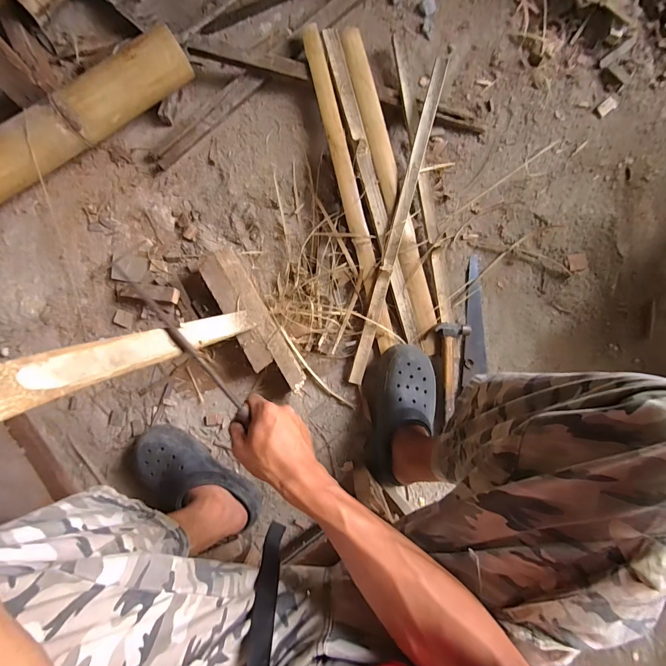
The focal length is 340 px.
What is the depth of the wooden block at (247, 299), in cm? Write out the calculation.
Opposite edges: (214, 251), (293, 391)
Actual size parallel to the image plane ≈ 32.7 cm
Size in pixels = √((293 - 214)² + (391 - 251)²) = 161 px
Depth = focal length × actual size / size in pixels = 340 × 32.7 / 161 = 69.1 cm
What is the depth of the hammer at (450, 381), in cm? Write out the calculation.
Opposite edges: (443, 322), (443, 427)
Actual size parallel to the image plane ≈ 22.0 cm
Size in pixels = 427 - 322 = 105 px
Depth = focal length × actual size / size in pixels = 340 × 22.0 / 105 = 71.2 cm
